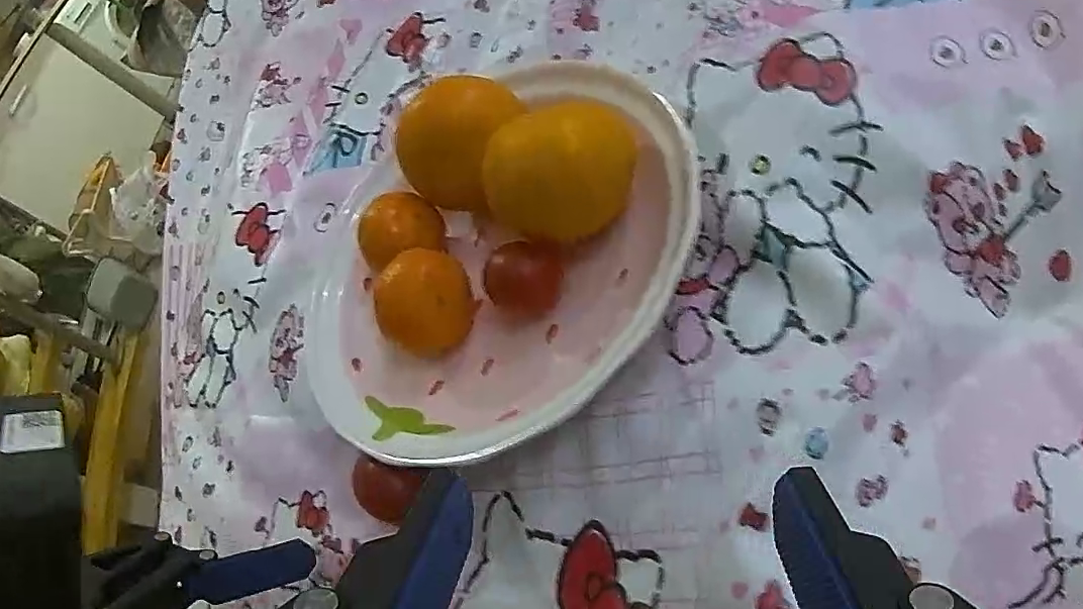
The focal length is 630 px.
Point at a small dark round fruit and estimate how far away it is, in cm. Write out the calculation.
Position in the image: (520, 274)
Opposite edges: (484, 271), (562, 284)
Size in pixels = sqrt((562 - 484)**2 + (284 - 271)**2) = 79 px
Actual size ~ 3.2 cm
Distance = focal length * actual size / size in pixels = 630 * 3.2 / 79 = 25.5 cm
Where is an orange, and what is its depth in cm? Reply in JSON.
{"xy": [441, 132], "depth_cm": 25.5}
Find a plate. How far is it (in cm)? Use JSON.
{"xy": [514, 378], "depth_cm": 24.6}
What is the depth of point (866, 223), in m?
0.202
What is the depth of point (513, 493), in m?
0.227
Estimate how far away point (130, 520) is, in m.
1.111
